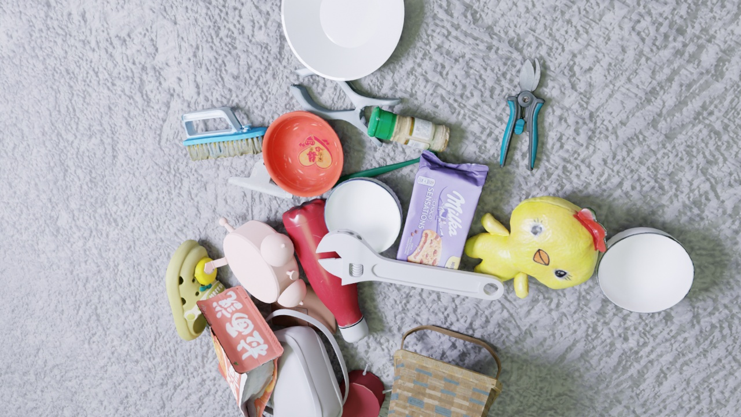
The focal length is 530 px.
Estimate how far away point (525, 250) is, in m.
0.685
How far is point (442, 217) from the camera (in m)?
0.742
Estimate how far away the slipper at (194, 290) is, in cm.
92.6
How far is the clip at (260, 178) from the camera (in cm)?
85.6
